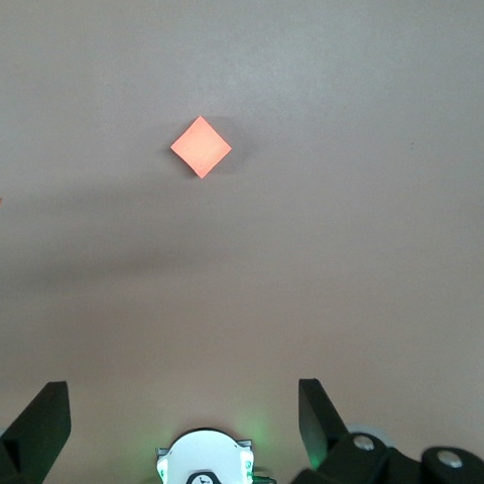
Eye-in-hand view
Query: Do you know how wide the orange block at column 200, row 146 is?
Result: 2.4 in
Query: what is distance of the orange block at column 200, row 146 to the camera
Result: 21.1 in
